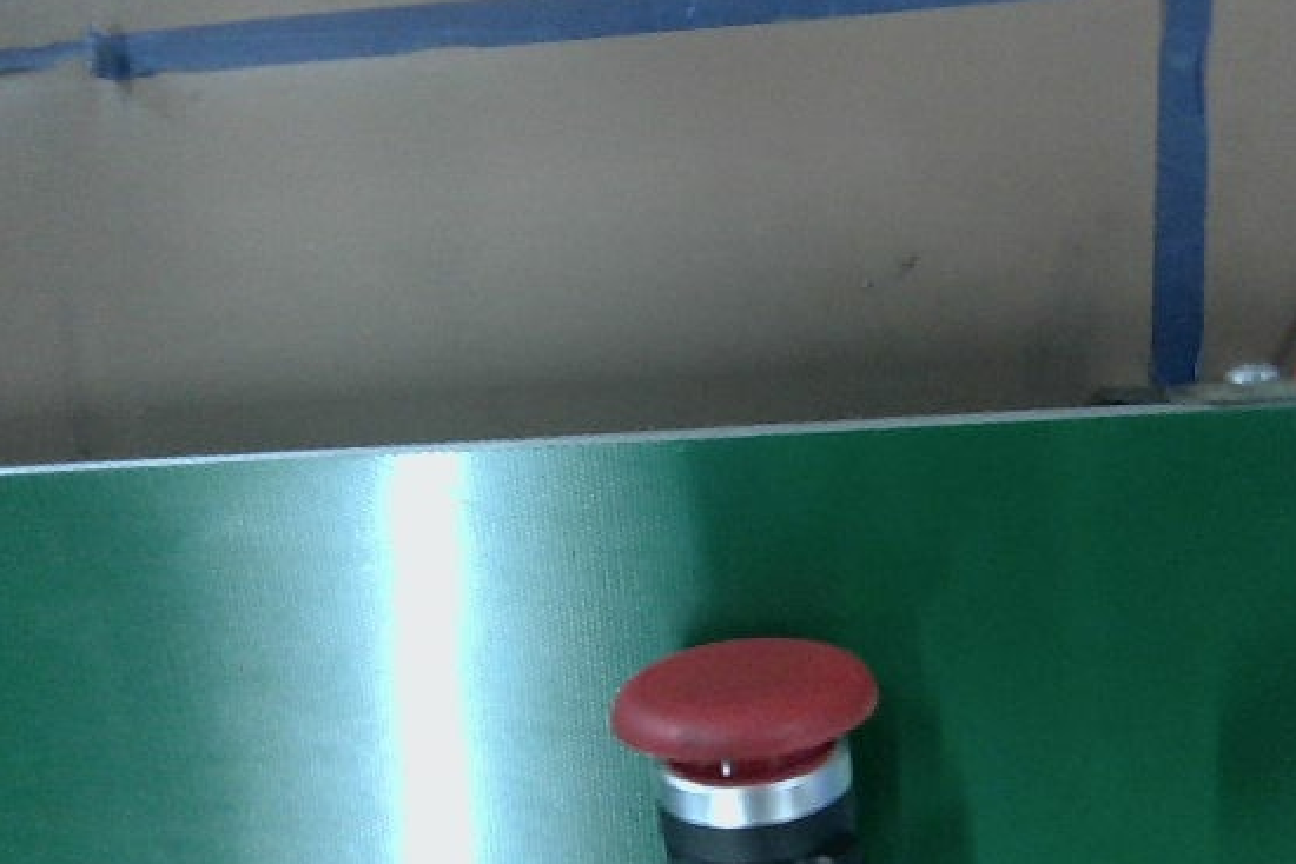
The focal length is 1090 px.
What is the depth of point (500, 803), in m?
0.191
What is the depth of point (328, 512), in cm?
18.7
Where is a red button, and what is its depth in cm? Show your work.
Location: (764, 705)
Opposite edges: (613, 709), (873, 709)
Size in the image = 873 − 613 = 260 px
Physical size ≈ 3.9 cm
Depth = focal length × physical size / size in the image = 1090 × 3.9 / 260 = 16.4 cm
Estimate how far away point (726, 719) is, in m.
0.157
